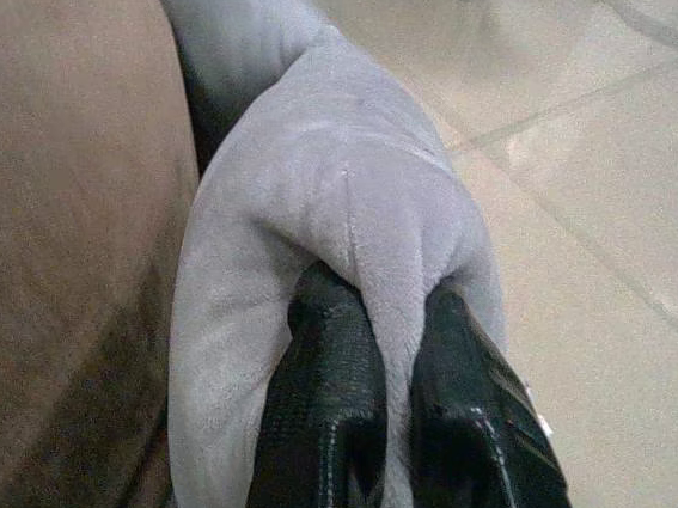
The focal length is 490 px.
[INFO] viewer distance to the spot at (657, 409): 63.1 centimetres
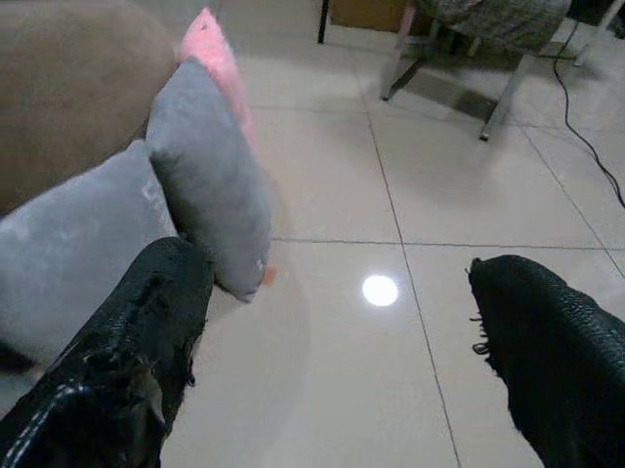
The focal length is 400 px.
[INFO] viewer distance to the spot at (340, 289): 86.8 centimetres
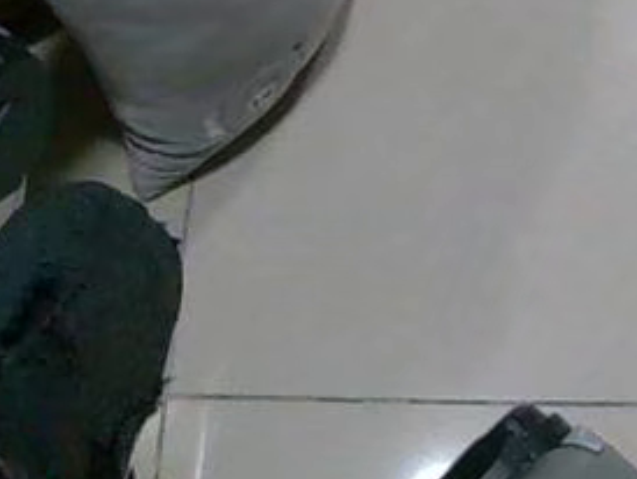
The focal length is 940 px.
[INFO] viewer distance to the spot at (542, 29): 75.9 centimetres
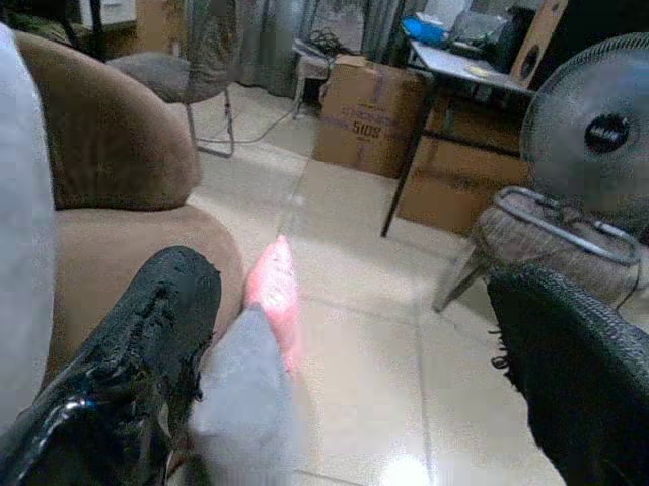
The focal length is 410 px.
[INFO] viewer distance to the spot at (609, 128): 103.8 centimetres
